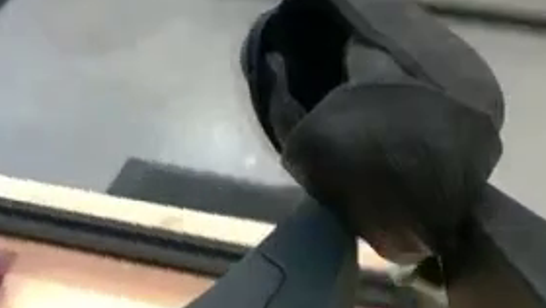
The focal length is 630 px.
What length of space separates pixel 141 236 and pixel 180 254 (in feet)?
0.10

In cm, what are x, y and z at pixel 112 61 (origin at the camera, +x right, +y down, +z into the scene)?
(-41.5, -24.6, 170.6)

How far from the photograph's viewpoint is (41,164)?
5.100 feet

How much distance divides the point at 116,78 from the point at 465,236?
64.94 inches

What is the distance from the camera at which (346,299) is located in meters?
0.08

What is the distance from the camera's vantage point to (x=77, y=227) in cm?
43.9

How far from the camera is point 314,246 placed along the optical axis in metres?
0.08

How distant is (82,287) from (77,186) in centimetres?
112.4

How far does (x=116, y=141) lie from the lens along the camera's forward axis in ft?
5.11

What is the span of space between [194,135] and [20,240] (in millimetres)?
1089

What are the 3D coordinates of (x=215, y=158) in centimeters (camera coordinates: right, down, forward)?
(-12.6, 0.8, 148.5)

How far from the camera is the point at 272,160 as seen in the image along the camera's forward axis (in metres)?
1.46

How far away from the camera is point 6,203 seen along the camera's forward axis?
1.480 feet

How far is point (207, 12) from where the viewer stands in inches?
69.07

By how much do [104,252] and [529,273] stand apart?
1.279ft

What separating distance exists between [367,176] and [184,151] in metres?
1.44

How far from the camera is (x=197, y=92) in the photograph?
1604mm

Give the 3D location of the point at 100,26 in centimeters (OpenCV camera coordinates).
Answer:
(-46.8, -35.4, 178.3)
